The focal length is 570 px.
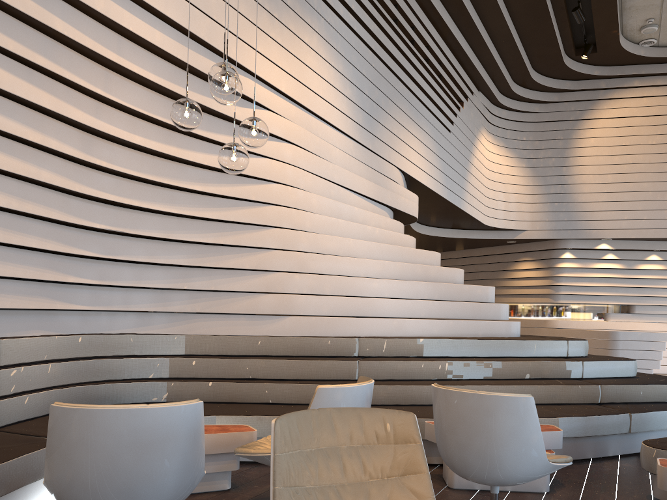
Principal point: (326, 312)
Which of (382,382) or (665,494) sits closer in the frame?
(665,494)

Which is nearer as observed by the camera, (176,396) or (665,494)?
(665,494)

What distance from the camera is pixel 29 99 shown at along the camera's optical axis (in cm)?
297

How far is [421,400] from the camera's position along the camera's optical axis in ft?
15.3

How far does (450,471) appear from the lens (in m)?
3.70

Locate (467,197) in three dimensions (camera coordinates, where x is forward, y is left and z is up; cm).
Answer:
(980, -240, 195)

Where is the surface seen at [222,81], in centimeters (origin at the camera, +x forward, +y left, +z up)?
(289, 52, 116)

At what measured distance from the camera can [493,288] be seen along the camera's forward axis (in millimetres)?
6055

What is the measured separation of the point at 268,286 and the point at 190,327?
27.9 inches

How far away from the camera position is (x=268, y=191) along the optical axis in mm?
4630

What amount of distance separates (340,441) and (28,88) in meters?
2.43

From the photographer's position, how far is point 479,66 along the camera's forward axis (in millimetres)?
9647

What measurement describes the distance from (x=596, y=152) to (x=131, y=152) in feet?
33.3

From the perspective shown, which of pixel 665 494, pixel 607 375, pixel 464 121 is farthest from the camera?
pixel 464 121

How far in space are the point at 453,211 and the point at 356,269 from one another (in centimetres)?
514

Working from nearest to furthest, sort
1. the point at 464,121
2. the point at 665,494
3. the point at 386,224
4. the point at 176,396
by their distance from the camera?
the point at 665,494, the point at 176,396, the point at 386,224, the point at 464,121

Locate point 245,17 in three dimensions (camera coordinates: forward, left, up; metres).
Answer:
(4.20, 0.59, 2.15)

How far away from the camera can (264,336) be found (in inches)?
186

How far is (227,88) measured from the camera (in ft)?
9.50

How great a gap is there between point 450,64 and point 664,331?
743cm

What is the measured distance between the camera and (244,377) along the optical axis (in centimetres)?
459

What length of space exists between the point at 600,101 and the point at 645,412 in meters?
8.56

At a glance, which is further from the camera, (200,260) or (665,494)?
(200,260)
